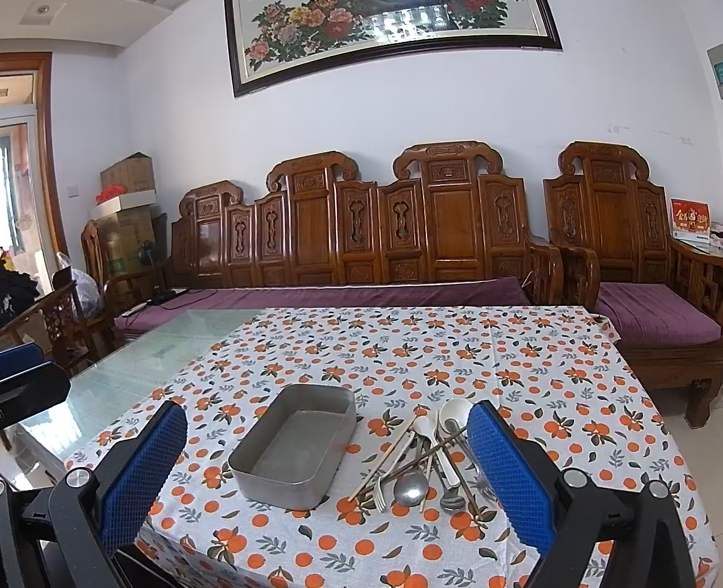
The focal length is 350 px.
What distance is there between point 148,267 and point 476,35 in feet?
7.478

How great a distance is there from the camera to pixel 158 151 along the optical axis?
79.39 inches

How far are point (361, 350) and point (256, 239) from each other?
1324 millimetres

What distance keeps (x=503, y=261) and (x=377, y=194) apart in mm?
681

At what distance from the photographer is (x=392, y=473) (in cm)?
41.1

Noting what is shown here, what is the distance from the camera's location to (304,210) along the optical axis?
5.806ft

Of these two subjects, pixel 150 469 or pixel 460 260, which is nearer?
pixel 150 469

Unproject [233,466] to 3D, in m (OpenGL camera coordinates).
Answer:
(-0.162, -0.223, -0.383)

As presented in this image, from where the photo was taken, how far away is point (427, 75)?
4.741 ft

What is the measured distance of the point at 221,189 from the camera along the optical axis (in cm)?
190.4

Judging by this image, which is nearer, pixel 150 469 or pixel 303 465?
pixel 150 469

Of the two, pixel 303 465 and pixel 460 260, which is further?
pixel 460 260

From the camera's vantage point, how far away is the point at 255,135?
1.790 meters

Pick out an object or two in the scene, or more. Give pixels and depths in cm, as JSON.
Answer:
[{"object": "empty metal tray", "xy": [296, 444], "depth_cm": 47.9}, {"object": "orange-print cloth", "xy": [385, 357], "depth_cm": 73.0}]

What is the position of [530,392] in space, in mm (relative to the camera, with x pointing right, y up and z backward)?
(299, -167, -534)

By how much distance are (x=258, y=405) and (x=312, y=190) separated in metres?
1.370

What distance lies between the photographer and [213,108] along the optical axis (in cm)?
179.8

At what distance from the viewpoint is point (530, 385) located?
0.554 meters
